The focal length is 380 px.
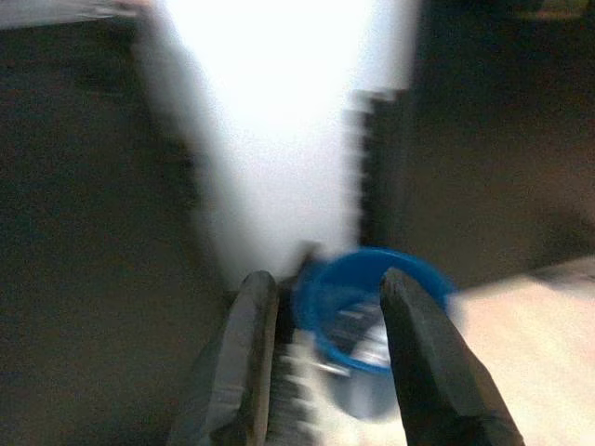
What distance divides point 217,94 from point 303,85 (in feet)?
0.508

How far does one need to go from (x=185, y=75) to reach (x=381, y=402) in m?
0.692

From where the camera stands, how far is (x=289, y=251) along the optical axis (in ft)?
3.081

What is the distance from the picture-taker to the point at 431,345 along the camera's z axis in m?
0.074

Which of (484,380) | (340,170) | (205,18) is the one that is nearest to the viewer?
(484,380)

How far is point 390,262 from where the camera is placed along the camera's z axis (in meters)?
0.718

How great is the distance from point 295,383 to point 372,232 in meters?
0.383

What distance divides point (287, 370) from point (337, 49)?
26.79 inches

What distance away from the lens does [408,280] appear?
9.4cm

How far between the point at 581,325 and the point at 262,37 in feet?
3.220

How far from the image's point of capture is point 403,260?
68.4 centimetres

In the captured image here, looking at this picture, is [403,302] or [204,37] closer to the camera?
[403,302]

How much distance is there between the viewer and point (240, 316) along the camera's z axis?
0.269ft

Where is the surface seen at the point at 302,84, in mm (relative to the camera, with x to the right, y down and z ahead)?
(5, -249, 679)

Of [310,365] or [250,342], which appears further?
[310,365]

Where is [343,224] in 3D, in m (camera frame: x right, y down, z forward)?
(0.107, 0.005, 0.933)

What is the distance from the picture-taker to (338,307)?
0.811 metres

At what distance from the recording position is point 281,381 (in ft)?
2.800

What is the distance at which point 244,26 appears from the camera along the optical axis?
1.929 feet

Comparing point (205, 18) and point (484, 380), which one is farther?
point (205, 18)

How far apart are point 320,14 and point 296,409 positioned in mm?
777

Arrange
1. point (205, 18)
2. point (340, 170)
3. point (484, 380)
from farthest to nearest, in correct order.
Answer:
1. point (340, 170)
2. point (205, 18)
3. point (484, 380)

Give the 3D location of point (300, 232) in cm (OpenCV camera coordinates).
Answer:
(0.2, 2.5, 91.1)
